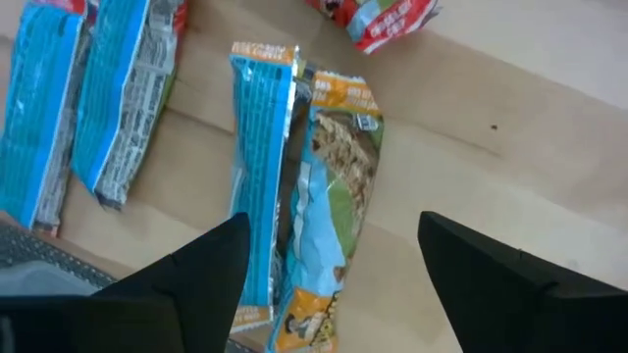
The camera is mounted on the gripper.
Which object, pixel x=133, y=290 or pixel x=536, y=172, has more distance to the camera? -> Pixel x=536, y=172.
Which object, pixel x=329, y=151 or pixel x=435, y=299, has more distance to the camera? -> Pixel x=435, y=299.
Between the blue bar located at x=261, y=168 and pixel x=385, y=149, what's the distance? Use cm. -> Roughly 5.6 cm.
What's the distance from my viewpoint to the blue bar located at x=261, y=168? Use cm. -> Roughly 12.9 cm.
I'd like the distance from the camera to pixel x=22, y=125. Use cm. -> Roughly 14.8 cm.
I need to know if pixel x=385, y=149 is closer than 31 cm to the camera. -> Yes.
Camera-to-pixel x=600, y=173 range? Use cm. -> Roughly 12.9 cm.
